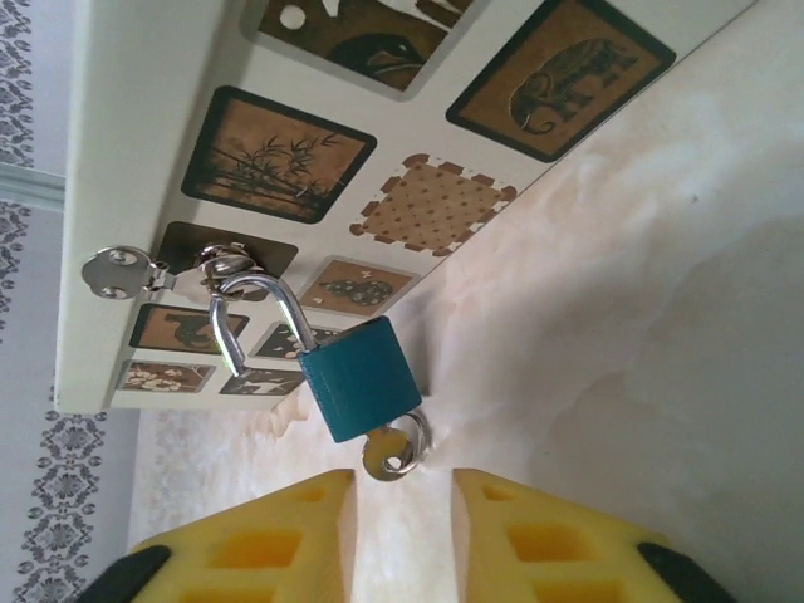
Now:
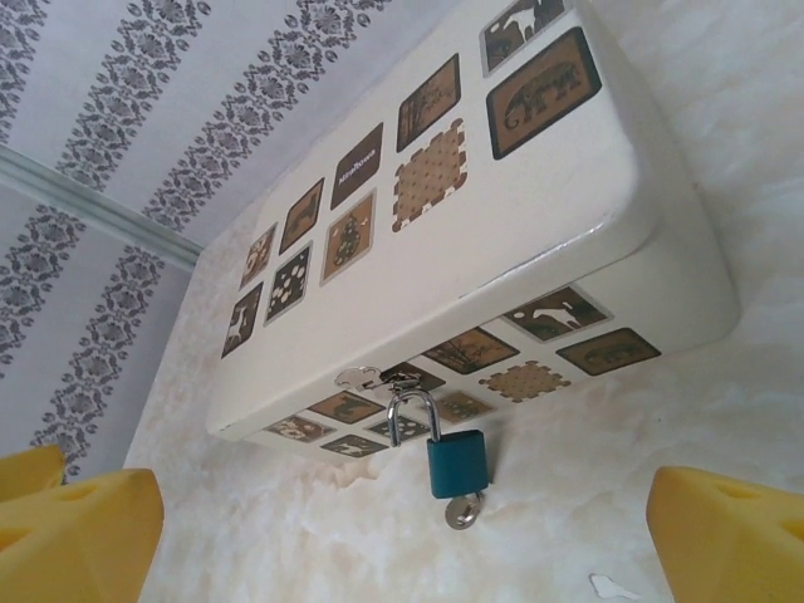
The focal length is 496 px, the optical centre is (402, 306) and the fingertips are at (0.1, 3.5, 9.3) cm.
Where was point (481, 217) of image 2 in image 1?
out of view
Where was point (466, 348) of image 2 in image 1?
[270, 159]
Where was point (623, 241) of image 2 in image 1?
out of view
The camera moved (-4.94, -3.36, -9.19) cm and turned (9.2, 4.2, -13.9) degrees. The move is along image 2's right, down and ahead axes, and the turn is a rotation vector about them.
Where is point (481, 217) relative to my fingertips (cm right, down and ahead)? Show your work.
In image 1: out of view, so can't triangulate
Depth ≈ 15.8 cm
Right of the camera = (x − centre x) × depth ÷ focal length = (481 − 402) × 15.8 ÷ 496 = 2.5 cm
Down from the camera = (y − centre y) × depth ÷ focal length = (217 − 306) × 15.8 ÷ 496 = -2.8 cm
Offset = (right, down, depth) − fingertips = (2.5, -2.8, 15.8) − (0.1, 3.5, 9.3) = (2.4, -6.3, 6.5) cm
Between the fingers? no
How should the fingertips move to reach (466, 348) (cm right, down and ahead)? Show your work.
In image 1: (270, 159)
Lens distortion: small
With the camera's turn undone = (270, 159) rotated by (-9.2, -4.2, 13.9) degrees = (266, 209)
Parallax in x = 266 − 466 = -200 px
Pixels from centre = 266 − 402 = -136 px
Depth = (focal length × move right − pixels from centre × move ahead) ÷ parallax = (496 × (-4.94) − (-136) × (-9.19)) ÷ (-200) = (-2450.24 − 1249.84) ÷ (-200) = -3700.08 ÷ (-200) = 18.5 cm
Right of the camera = (x − centre x) × depth ÷ focal length = (466 − 402) × 18.5 ÷ 496 = 2.4 cm
Down from the camera = (y − centre y) × depth ÷ focal length = (348 − 306) × 18.5 ÷ 496 = 1.6 cm
Offset = (right, down, depth) − fingertips = (2.4, 1.6, 18.5) − (0.1, 3.5, 9.3) = (2.3, -1.9, 9.2) cm
Between the fingers? no
